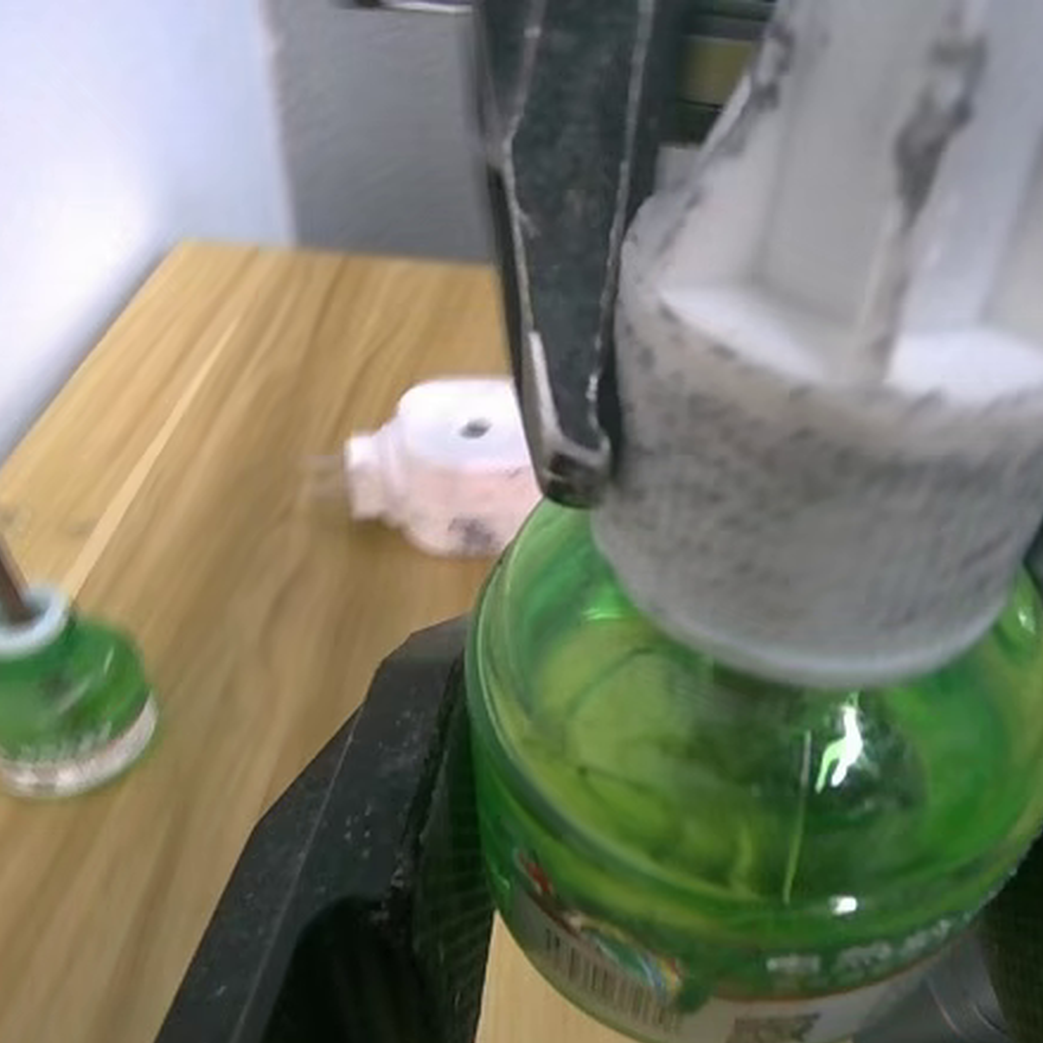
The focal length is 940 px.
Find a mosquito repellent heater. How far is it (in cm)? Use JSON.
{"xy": [451, 463], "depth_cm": 32.5}
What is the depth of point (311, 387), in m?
0.406
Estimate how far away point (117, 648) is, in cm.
25.7
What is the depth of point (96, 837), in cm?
24.6
